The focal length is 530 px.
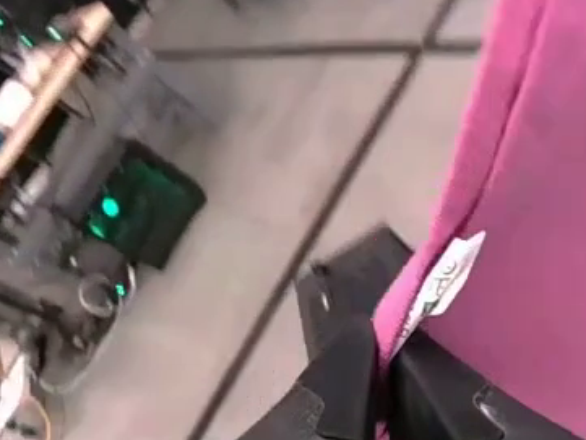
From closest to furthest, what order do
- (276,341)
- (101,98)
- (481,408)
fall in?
(481,408)
(276,341)
(101,98)

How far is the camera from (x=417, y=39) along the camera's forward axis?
2.154 metres

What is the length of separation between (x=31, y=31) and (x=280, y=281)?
6.364ft

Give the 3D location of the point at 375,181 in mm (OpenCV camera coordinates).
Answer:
(307, -140, 1926)

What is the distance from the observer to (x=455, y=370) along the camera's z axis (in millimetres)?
76

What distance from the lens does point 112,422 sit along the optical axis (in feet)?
7.463

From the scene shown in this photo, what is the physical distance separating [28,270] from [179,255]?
0.757 meters

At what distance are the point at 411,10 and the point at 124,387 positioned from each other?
6.814 ft

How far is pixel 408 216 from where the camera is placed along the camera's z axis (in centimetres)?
173.9

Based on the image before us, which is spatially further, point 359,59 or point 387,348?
point 359,59

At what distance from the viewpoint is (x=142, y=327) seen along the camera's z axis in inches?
98.15

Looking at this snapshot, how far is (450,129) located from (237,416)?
1.262m

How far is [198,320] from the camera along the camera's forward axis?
2.234 meters

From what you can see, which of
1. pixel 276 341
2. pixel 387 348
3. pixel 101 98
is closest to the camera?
pixel 387 348

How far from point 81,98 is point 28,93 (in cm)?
27.3

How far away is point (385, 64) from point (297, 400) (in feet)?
7.548

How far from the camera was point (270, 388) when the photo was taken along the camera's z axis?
1.835m

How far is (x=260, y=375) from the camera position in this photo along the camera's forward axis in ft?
6.205

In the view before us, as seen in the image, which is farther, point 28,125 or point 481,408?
point 28,125

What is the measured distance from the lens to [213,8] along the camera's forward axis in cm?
380.5

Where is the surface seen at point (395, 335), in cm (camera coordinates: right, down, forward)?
(1.8, 2.1, 9.2)

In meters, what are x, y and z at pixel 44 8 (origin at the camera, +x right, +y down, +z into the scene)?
(-1.297, -1.104, 2.912)
